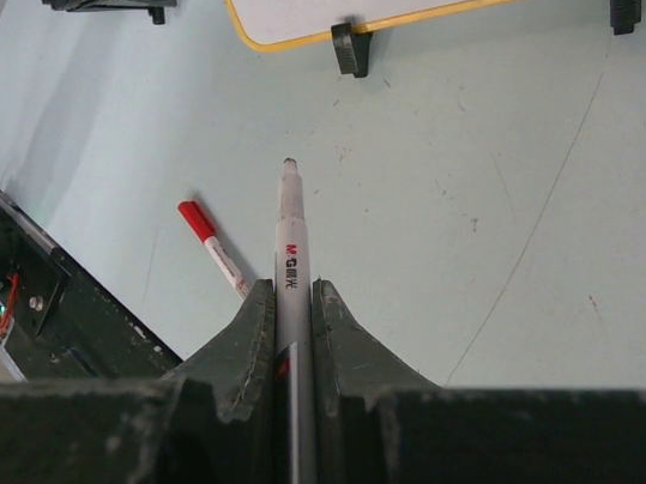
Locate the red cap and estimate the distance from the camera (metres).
(197, 221), 0.384 metres
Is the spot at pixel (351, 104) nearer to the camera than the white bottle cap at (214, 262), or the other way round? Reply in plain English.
This photo doesn't show any white bottle cap.
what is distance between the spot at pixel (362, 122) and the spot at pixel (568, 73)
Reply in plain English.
I get 0.122 metres.
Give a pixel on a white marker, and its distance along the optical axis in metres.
(290, 239), 0.139 metres
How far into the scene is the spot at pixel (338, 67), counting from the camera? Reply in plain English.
I'd estimate 0.353 metres.
